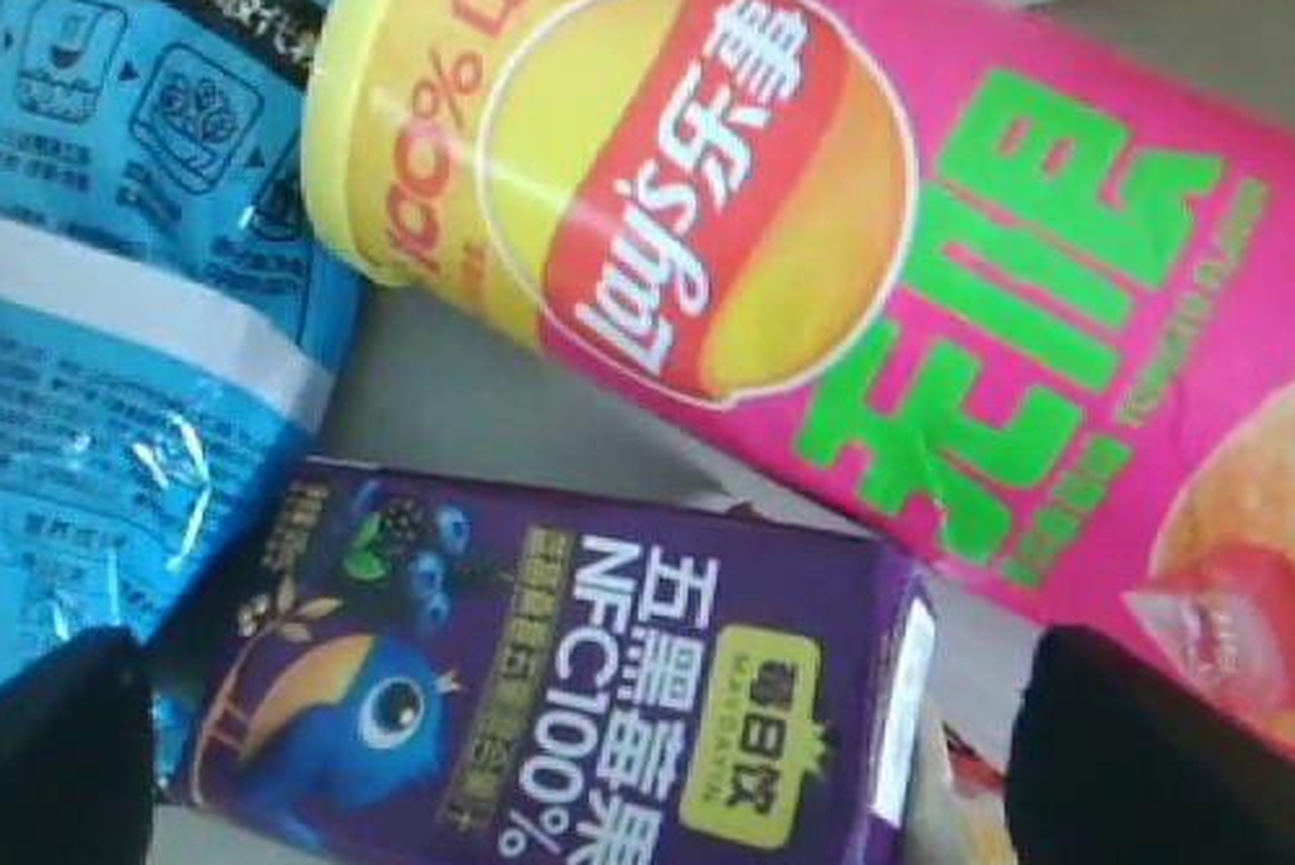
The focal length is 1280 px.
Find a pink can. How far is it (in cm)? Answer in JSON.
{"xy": [935, 302], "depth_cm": 13.2}
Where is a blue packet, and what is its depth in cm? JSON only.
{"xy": [55, 302], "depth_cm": 17.2}
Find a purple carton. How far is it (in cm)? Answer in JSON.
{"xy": [548, 754], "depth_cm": 14.7}
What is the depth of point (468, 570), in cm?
16.4
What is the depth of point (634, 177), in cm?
14.2
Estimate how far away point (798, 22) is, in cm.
14.1
